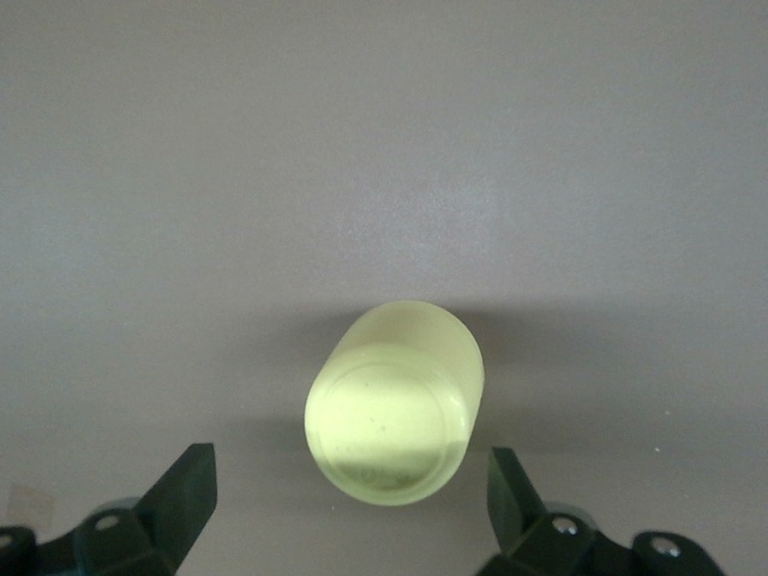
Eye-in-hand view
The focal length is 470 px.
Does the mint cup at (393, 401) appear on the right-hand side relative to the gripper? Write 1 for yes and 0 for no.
1
